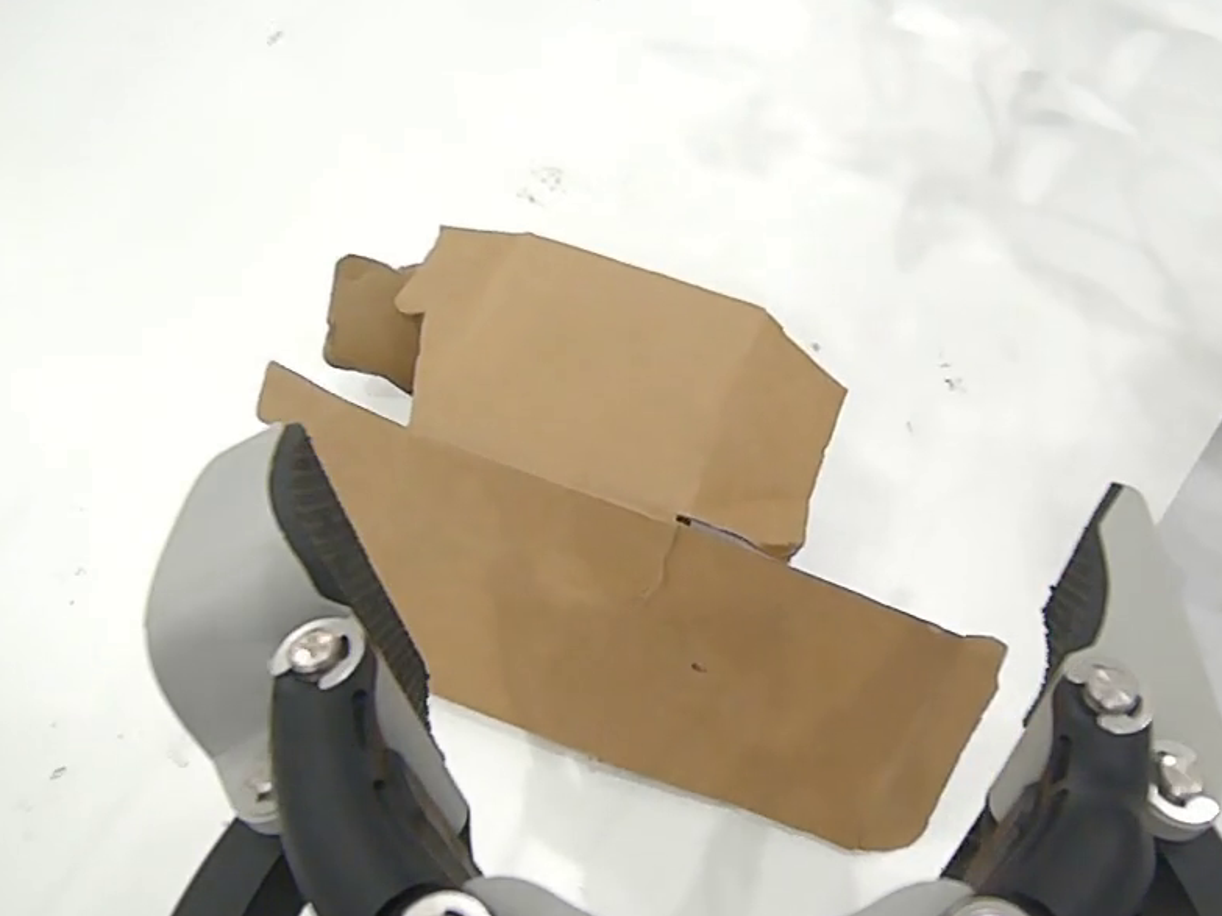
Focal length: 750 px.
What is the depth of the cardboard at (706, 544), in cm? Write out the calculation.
Physical size ≈ 22.5 cm
Endpoints: (269, 372), (1001, 661)
Size in pixels = √((1001 - 269)² + (661 - 372)²) = 787 px
Distance from the camera = focal length · physical size / size in pixels = 750 · 22.5 / 787 = 21.4 cm
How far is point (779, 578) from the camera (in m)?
0.198
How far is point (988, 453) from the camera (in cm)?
28.2
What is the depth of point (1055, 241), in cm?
33.1
